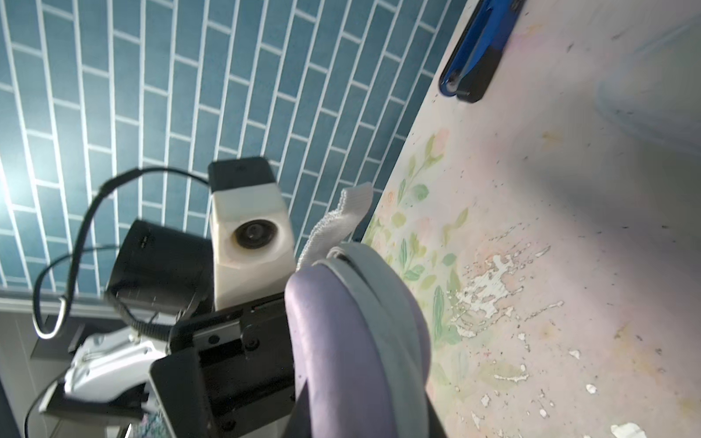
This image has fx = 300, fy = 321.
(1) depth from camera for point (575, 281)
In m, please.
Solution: Roughly 0.242m.
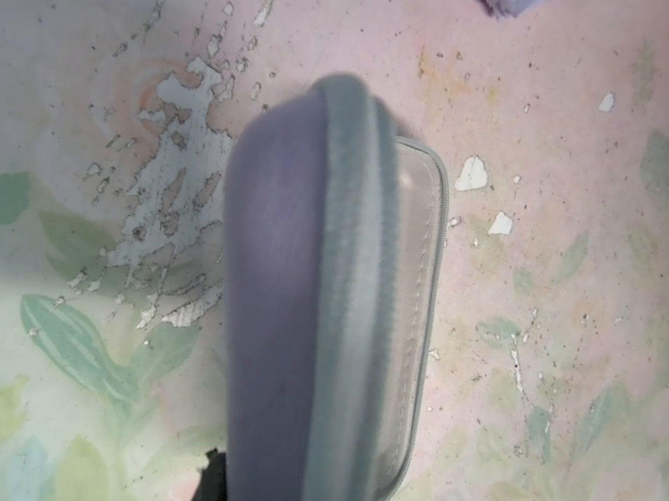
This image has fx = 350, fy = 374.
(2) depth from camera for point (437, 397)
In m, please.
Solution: Roughly 0.230m.
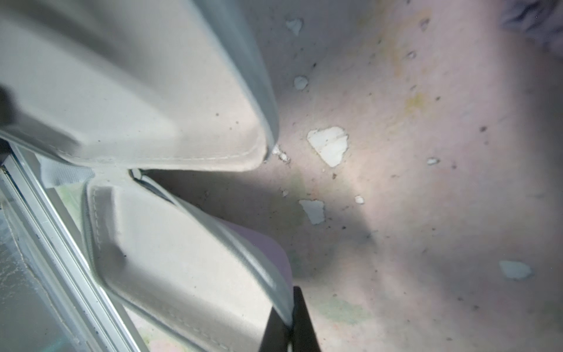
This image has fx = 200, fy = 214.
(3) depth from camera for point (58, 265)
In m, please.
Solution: Roughly 0.222m.
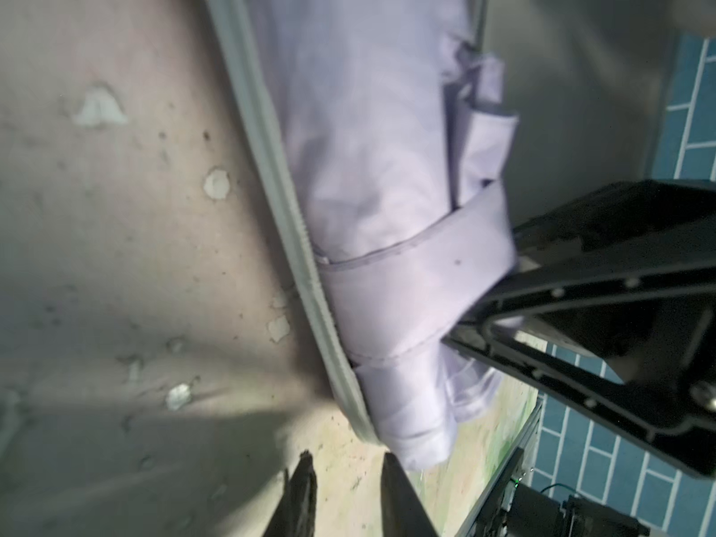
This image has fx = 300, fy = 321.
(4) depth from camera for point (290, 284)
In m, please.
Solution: Roughly 0.087m.
